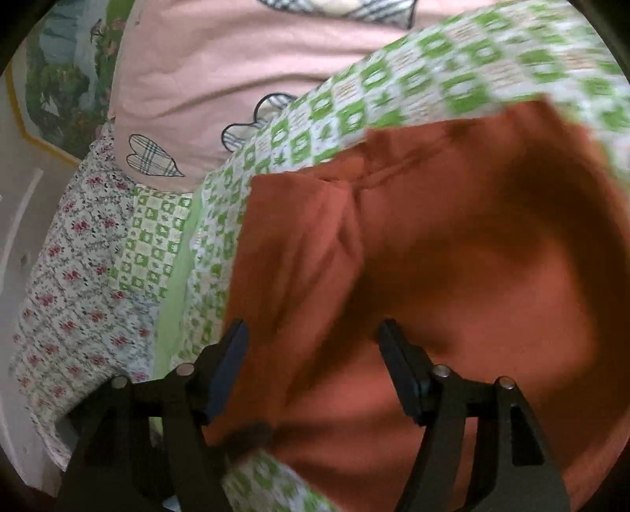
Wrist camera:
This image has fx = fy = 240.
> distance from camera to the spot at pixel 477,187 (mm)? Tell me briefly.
110 millimeters.
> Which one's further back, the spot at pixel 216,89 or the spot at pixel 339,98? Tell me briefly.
Looks like the spot at pixel 216,89.
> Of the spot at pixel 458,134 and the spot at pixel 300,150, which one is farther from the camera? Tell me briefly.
The spot at pixel 300,150 is the more distant one.
